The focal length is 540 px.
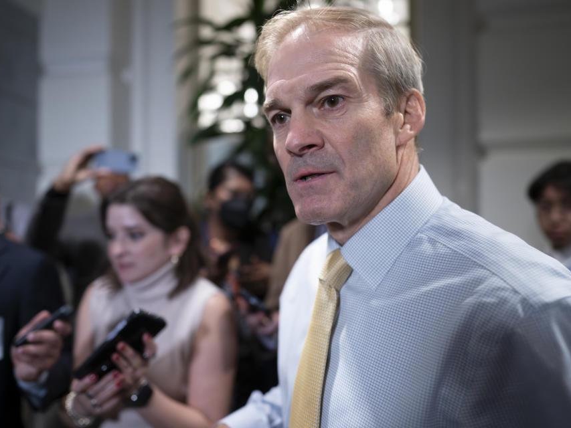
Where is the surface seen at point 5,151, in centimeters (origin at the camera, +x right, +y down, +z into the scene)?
(-240, -54, 464)

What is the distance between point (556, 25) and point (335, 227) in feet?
8.62

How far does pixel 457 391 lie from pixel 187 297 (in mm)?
1153

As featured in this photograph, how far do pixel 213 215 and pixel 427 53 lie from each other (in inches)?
62.2

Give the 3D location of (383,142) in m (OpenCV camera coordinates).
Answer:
(0.17, -0.12, 0.92)

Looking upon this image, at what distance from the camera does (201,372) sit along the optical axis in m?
1.62

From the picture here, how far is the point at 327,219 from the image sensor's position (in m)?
0.91

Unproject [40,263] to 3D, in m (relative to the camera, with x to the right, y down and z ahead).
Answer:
(-0.75, 0.15, 1.65)

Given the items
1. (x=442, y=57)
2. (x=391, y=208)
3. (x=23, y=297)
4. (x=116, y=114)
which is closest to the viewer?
(x=391, y=208)

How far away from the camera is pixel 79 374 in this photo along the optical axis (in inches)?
53.1

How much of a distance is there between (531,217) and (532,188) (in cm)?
89

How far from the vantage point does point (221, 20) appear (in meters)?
4.23

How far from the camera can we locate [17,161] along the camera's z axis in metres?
4.69

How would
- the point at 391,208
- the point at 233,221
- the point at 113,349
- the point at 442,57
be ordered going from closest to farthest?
the point at 391,208
the point at 113,349
the point at 233,221
the point at 442,57

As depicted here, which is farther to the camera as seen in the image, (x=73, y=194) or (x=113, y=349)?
(x=73, y=194)

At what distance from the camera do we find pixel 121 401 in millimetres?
1427

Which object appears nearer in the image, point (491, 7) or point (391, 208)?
point (391, 208)

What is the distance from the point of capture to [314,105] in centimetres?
92

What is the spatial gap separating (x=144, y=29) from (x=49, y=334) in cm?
292

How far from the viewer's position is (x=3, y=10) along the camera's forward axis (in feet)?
14.9

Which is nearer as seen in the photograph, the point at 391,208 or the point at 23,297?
the point at 391,208

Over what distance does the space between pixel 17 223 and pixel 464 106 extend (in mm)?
2628

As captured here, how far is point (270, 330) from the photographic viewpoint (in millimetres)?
1792
